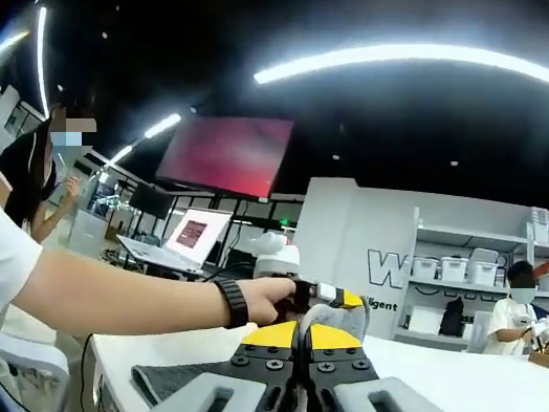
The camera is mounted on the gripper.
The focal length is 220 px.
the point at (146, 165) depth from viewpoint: 4.99 m.
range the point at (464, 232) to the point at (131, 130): 6.16 m.
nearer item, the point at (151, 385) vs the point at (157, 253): The point at (151, 385).
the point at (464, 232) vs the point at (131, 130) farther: The point at (131, 130).
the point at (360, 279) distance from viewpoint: 2.61 m.
